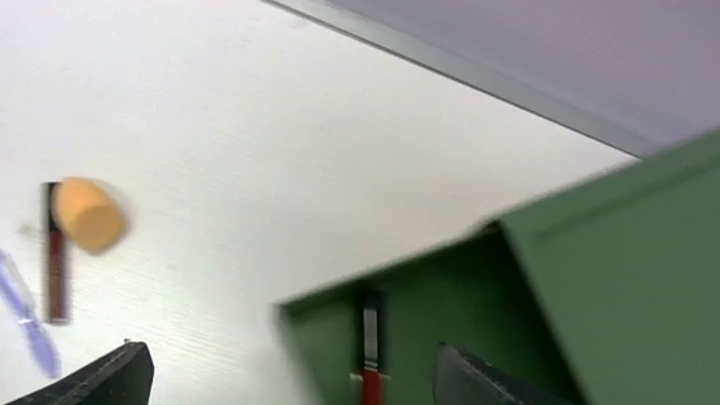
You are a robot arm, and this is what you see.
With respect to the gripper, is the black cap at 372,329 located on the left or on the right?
Right.
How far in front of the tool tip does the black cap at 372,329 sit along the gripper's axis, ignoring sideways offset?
7 cm.
